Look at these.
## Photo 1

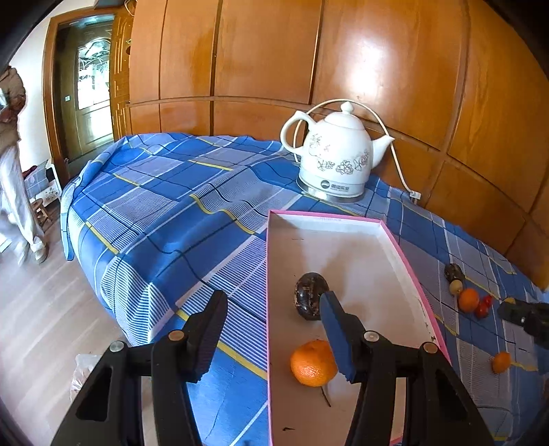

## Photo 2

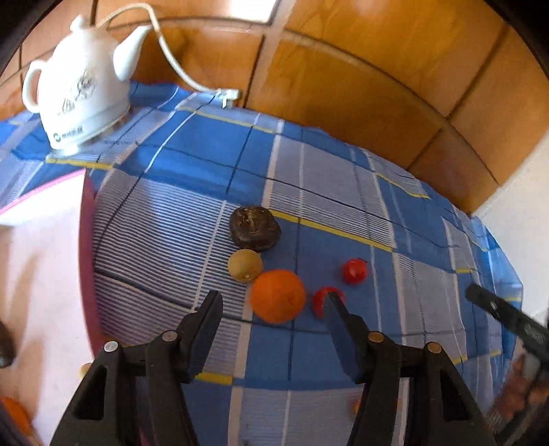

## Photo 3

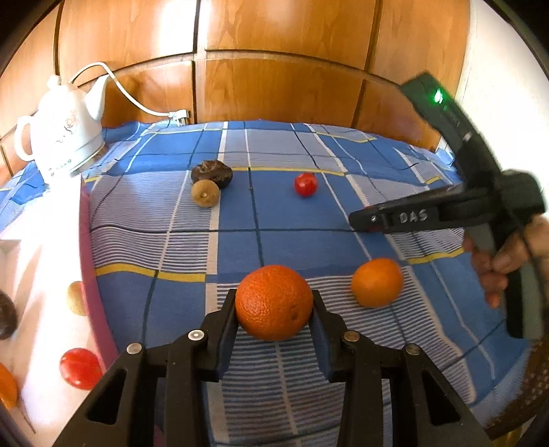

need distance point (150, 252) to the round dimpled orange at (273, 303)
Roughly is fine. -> 114 mm.
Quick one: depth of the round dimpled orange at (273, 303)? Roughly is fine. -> 88 mm.
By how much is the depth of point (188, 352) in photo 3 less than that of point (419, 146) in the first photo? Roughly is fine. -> 343 mm.
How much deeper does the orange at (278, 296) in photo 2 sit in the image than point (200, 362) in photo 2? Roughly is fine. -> 63 mm.
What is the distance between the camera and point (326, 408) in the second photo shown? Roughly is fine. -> 125 mm.
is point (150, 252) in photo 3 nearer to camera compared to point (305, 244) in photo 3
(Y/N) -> Y.
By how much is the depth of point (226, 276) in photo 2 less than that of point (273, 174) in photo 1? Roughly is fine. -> 294 mm.
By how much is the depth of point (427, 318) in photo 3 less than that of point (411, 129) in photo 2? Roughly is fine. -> 192 mm.
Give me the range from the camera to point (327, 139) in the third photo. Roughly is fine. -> 363 mm.
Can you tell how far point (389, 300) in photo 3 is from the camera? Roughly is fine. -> 125 mm.
